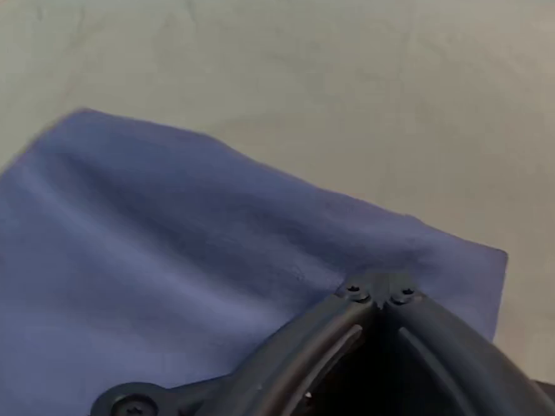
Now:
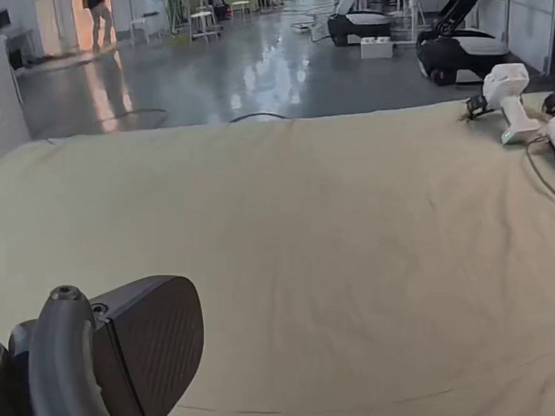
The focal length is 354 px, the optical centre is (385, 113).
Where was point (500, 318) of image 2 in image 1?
out of view
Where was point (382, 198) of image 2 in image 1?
[515, 12]
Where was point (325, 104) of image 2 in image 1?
hidden
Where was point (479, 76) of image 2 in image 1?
out of view
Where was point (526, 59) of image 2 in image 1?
out of view
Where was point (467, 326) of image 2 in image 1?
out of view
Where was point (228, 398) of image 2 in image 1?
[348, 58]
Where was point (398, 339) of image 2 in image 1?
[538, 77]
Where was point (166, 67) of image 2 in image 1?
out of view
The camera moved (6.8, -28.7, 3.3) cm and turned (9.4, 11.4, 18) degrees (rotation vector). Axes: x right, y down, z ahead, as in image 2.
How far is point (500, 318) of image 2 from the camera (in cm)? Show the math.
Match in image 1: out of view, so can't triangulate
Depth by eye: about 38.9 cm
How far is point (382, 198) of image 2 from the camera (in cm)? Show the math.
Match in image 1: (515, 12)
Lens distortion: too large to triangulate
Depth by eye: about 64.2 cm
